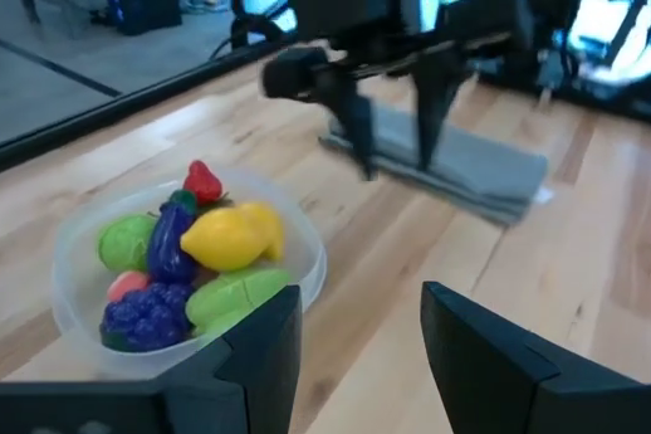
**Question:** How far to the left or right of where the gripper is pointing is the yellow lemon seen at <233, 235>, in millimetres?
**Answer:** 70 mm to the left

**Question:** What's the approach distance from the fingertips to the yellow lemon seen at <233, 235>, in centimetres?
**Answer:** ~15.6 cm

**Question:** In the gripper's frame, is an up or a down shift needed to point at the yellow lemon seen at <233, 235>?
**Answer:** down

